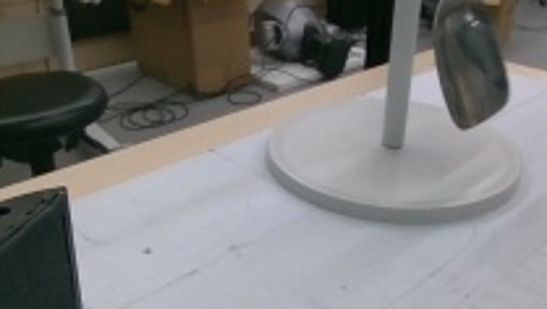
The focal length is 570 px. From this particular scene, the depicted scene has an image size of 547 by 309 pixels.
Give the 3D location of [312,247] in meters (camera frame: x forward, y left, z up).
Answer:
(0.367, -0.026, -0.061)

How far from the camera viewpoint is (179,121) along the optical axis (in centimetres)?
215.2

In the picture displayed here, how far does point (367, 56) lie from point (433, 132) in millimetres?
1134

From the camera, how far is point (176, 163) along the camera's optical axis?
475 millimetres

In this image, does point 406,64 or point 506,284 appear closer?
point 506,284

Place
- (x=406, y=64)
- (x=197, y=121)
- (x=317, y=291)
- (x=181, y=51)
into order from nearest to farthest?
(x=317, y=291), (x=406, y=64), (x=197, y=121), (x=181, y=51)

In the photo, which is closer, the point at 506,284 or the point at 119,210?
the point at 506,284

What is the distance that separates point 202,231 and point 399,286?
136 millimetres

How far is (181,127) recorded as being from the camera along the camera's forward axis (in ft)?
6.88

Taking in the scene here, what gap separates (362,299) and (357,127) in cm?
21.8

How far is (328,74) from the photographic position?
2529 mm

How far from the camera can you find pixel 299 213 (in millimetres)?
404

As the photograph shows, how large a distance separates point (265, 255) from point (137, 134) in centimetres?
175.0

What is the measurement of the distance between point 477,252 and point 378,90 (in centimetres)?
30.5

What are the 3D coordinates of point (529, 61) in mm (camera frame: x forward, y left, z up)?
(2811, -1281, 463)

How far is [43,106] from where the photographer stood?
1.14m

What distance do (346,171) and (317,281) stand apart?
0.12m

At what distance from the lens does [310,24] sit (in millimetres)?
2625

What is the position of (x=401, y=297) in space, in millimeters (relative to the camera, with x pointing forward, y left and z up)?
(322, -74, -82)

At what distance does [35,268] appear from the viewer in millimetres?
77

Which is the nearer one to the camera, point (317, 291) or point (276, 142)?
point (317, 291)

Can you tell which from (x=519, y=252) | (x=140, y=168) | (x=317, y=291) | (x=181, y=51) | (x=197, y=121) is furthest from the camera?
(x=181, y=51)

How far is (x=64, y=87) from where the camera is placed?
1.22m
